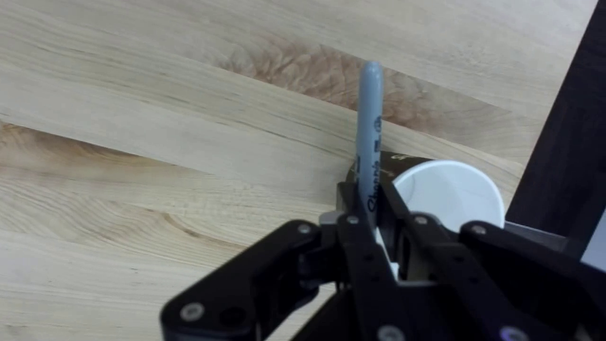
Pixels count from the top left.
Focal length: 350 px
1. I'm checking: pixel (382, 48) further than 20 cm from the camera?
yes
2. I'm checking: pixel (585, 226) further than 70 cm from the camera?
yes
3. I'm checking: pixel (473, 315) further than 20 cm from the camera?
no
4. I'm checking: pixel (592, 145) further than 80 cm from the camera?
yes
